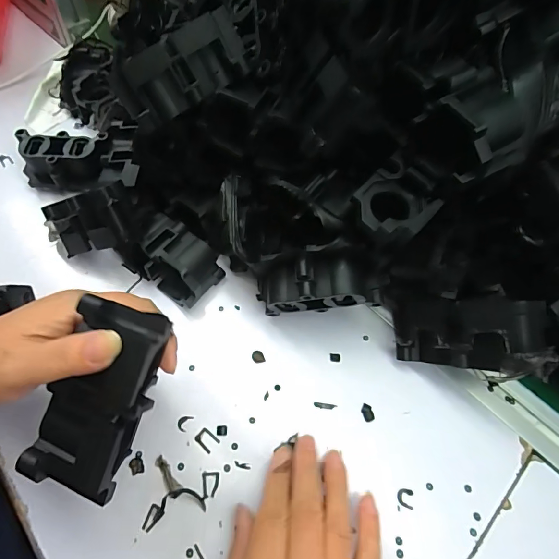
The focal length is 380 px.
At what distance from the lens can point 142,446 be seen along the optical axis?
0.283m

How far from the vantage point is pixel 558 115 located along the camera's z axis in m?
0.252

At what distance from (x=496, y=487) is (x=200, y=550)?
21.2cm

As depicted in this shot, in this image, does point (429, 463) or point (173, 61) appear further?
point (429, 463)

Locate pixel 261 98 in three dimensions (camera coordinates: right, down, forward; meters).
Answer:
(-0.015, -0.140, 0.282)

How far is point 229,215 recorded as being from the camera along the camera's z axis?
31.3 centimetres

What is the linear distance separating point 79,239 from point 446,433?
0.344 m

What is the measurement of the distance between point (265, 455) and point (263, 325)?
102 millimetres

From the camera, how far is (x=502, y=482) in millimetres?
296

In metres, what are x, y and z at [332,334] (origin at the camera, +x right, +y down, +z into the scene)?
(0.045, 0.047, 0.340)

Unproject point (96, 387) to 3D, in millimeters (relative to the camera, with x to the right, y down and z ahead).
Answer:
(-95, 55, 192)

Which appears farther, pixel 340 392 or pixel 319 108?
pixel 340 392

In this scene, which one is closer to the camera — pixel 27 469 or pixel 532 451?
pixel 27 469

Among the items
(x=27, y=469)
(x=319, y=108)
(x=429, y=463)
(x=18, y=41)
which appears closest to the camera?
(x=27, y=469)

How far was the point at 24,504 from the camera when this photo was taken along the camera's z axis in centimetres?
26.0

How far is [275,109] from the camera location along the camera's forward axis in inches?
10.94

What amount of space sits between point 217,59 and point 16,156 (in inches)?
12.00

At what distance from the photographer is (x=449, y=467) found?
0.979 ft

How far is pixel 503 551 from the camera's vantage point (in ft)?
0.903

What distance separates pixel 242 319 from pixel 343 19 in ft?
0.789

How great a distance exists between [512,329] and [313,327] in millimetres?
146

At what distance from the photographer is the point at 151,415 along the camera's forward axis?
29.4 centimetres

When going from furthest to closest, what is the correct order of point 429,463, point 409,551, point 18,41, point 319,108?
point 18,41 > point 429,463 > point 409,551 > point 319,108
